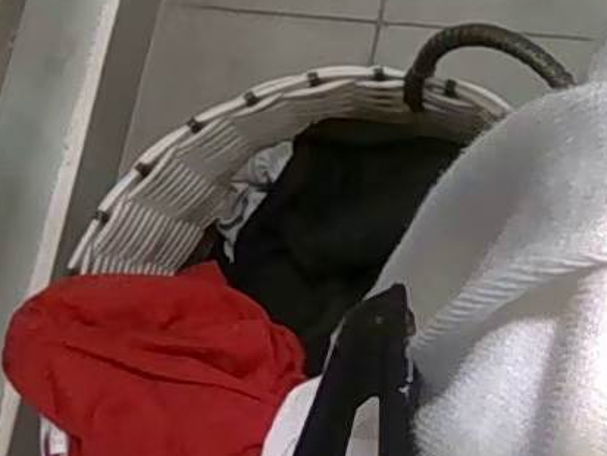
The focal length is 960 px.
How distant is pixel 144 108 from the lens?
3.301 feet

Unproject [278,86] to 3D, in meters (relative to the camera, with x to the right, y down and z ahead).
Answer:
(-0.015, -0.086, 0.611)

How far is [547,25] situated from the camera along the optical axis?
95.4cm

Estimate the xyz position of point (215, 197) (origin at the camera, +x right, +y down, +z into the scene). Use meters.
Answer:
(-0.061, -0.019, 0.687)

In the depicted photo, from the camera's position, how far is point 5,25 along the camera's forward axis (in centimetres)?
77.5

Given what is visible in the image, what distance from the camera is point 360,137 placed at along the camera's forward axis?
609 mm

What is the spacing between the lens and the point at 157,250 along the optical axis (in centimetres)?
67.9

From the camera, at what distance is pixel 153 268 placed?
2.245ft

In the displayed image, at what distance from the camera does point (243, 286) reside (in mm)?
605

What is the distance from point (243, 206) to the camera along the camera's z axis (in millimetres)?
688

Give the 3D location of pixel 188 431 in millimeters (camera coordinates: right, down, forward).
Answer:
(-63, 112, 524)

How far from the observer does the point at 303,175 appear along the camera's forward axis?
62.2 centimetres
